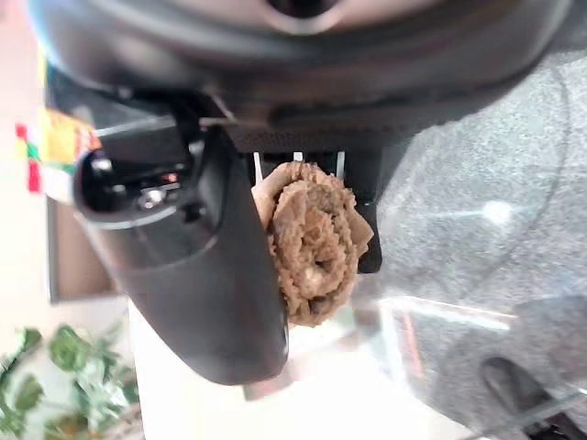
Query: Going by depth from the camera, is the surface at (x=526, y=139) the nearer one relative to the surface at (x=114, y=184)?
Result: Nope
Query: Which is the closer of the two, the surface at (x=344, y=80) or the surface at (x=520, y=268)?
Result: The surface at (x=344, y=80)
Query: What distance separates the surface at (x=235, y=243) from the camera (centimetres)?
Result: 6.8 cm
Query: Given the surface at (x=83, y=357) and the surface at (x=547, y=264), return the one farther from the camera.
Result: The surface at (x=83, y=357)
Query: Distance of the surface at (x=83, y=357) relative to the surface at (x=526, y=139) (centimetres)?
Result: 167.5 cm
